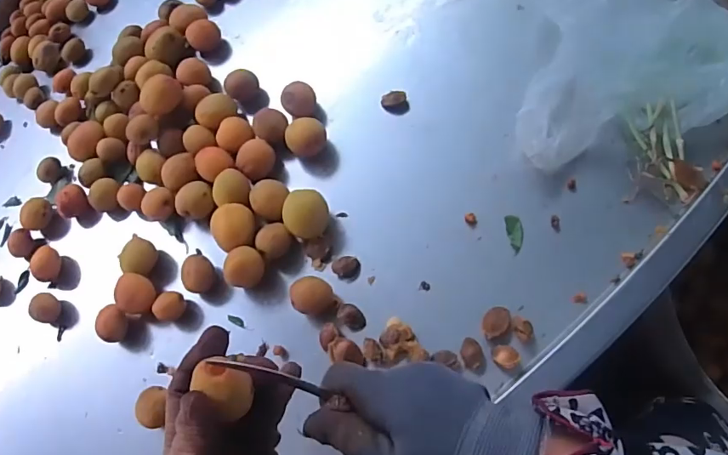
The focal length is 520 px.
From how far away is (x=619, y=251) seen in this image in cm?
41.4

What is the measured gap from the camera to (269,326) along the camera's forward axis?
452 millimetres

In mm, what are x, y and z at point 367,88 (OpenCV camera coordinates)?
(7, -145, 529)

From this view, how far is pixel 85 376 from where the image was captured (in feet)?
1.522

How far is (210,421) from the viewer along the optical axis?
0.835 feet

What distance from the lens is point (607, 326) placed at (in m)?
0.347

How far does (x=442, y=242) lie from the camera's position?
44.5 centimetres

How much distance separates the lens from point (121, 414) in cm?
43.8

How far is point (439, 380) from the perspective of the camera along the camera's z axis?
0.269 m

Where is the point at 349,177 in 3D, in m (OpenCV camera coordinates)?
(-0.013, -0.047, 0.495)

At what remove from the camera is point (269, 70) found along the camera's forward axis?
56.7 cm

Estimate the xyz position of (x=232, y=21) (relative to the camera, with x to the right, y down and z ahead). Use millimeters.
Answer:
(-153, -269, 617)
